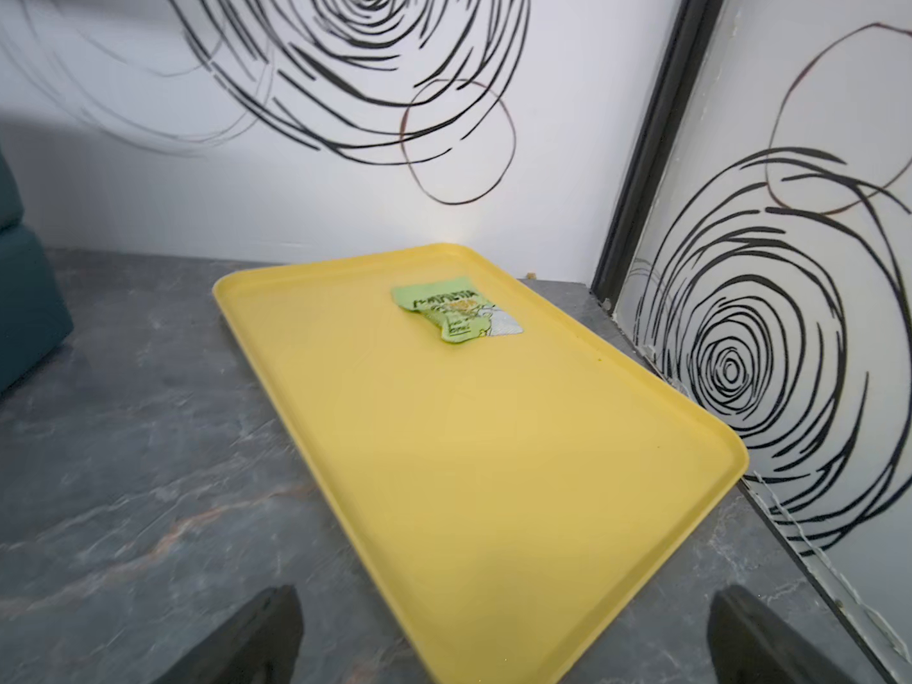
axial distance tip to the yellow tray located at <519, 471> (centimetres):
15.5
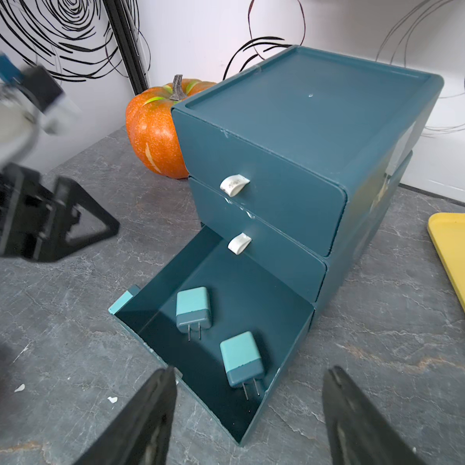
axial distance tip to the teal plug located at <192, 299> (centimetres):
20.1
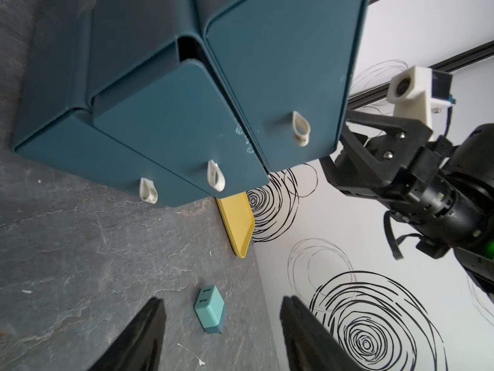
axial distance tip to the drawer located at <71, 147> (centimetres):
7.5
